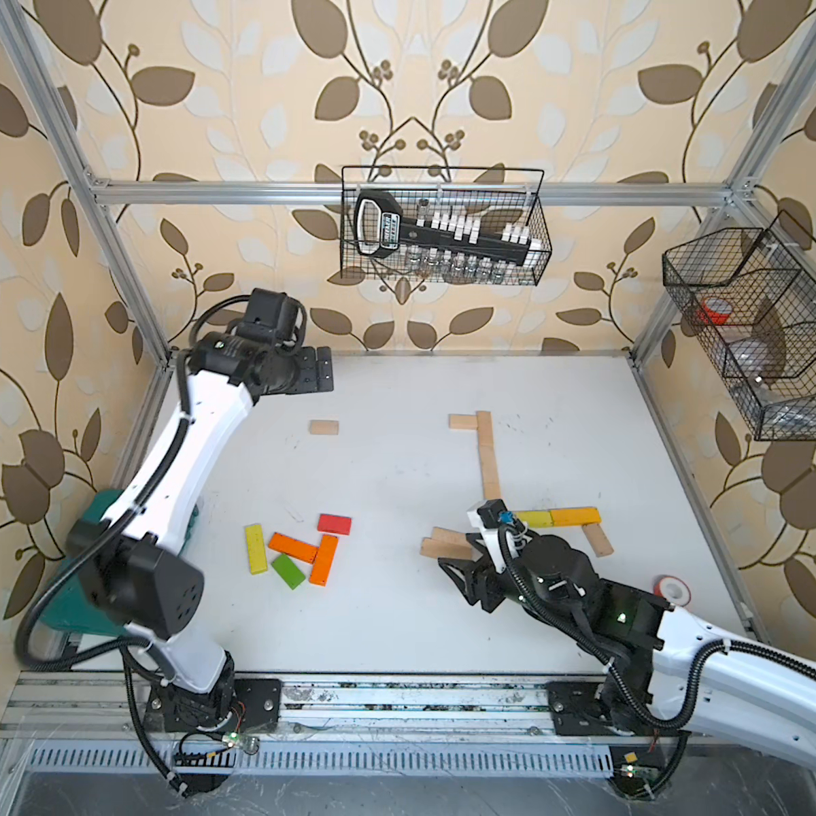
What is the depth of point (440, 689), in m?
0.778
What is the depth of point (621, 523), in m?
0.944
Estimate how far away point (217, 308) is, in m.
0.724
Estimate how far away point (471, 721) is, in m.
0.745
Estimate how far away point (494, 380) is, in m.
1.211
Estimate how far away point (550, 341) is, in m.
1.233
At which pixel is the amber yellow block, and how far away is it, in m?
(566, 516), 0.937 m
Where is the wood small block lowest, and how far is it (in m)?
(596, 535), 0.925 m
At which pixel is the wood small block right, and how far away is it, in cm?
(457, 422), 108.9 cm
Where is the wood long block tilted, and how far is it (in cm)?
(485, 436), 107.2 cm
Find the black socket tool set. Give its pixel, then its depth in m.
(381, 228), 0.874 m
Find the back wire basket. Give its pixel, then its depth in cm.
(522, 206), 93.4 cm
